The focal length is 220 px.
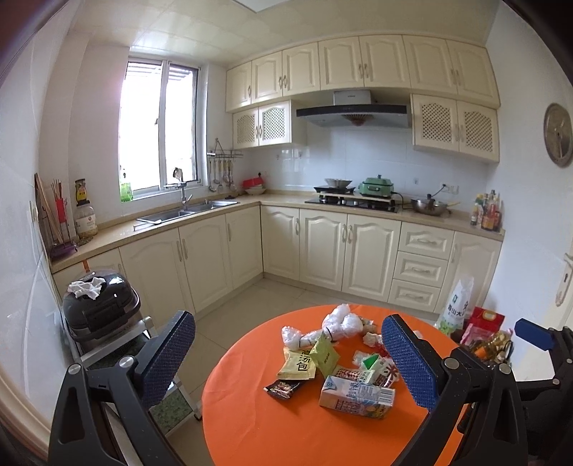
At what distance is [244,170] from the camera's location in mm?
2577

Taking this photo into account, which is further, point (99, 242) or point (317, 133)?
point (317, 133)

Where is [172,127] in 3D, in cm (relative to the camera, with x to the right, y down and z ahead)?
(-111.8, -120.8, 177.4)

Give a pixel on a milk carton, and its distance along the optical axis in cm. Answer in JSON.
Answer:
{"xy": [355, 396], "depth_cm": 32.7}

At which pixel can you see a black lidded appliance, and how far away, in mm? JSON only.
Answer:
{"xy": [100, 312], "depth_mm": 588}

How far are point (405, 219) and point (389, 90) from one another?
3.582 ft

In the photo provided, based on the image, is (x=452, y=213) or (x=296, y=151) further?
(x=296, y=151)

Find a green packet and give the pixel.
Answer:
(324, 353)

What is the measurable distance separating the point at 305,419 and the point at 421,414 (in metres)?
0.222

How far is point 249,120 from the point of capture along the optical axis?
2175 mm

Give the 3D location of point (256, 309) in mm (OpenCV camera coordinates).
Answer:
(-257, 483, 1855)

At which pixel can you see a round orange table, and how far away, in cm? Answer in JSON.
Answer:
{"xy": [287, 430], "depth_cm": 30.4}

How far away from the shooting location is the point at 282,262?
2231mm

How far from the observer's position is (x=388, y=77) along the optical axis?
4.230 ft

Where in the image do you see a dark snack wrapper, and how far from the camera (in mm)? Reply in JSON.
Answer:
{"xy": [285, 389], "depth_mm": 386}

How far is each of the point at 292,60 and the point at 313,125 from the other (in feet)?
2.474

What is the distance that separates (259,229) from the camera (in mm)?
2196

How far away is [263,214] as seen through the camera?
2168mm

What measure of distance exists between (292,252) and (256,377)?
1.743m

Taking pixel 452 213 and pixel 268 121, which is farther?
pixel 268 121

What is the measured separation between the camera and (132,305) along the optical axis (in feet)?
2.417

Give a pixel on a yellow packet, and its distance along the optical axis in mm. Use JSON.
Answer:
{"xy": [297, 364], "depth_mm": 441}

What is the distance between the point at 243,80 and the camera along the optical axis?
6.255 ft
